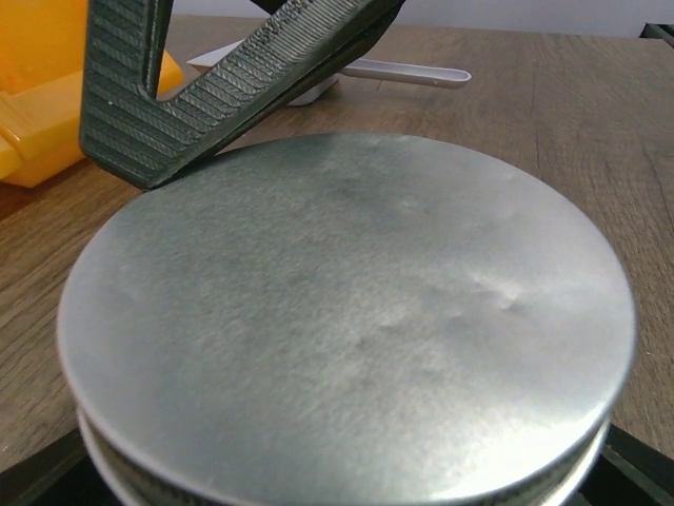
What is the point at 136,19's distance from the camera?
2.82 inches

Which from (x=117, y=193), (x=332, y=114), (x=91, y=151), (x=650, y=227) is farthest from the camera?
(x=332, y=114)

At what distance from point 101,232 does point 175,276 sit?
1.9cm

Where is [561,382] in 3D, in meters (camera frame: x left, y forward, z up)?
(-0.025, 0.047, -0.014)

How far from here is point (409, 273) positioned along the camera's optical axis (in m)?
0.061

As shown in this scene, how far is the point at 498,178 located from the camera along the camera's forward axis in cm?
7.7

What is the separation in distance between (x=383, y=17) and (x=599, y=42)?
1.467 feet

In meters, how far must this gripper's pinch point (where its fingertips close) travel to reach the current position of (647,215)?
0.172

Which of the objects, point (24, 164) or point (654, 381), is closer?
point (654, 381)

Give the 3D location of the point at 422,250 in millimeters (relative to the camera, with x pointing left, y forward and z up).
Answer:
(-13, 65, 1)

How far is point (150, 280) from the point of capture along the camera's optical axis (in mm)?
61

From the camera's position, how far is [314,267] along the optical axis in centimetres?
6.3

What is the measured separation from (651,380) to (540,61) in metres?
0.343

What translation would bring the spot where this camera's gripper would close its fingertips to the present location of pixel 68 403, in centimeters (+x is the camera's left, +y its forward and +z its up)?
(7.9, 2.2, -0.7)

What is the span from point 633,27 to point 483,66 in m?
0.258

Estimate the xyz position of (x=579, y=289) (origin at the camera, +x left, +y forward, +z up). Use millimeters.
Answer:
(-33, 57, -5)

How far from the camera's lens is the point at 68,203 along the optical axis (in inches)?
7.90

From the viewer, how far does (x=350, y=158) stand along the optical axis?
0.084 metres

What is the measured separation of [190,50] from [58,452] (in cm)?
45.0

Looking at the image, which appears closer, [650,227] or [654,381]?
[654,381]

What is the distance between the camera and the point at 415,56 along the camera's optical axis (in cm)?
39.2

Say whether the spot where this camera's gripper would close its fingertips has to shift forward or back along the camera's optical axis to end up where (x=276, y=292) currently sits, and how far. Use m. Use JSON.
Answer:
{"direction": "back", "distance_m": 0.036}

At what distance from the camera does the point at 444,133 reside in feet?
0.840

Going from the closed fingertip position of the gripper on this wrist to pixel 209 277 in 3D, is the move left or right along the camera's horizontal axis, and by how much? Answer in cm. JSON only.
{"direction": "left", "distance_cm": 2.0}

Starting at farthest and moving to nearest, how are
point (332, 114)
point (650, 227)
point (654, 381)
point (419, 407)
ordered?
1. point (332, 114)
2. point (650, 227)
3. point (654, 381)
4. point (419, 407)

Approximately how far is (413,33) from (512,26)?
0.137 meters
